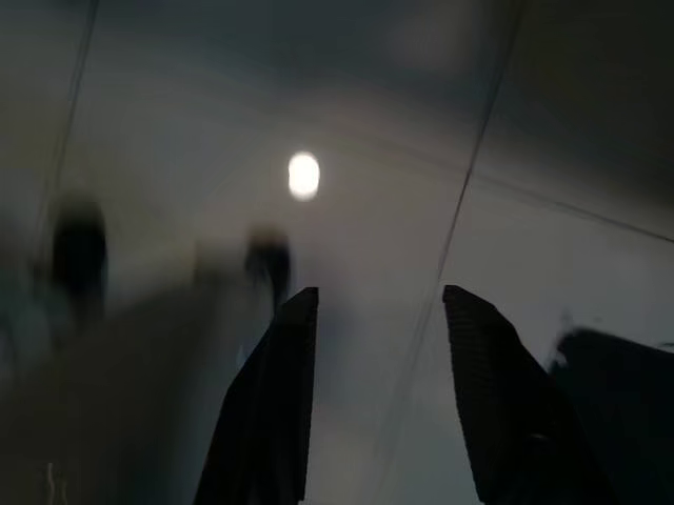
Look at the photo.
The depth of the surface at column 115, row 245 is 0.603 m.
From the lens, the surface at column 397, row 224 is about 0.621 m away.
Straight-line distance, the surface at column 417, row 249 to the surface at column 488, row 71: 0.273 m.
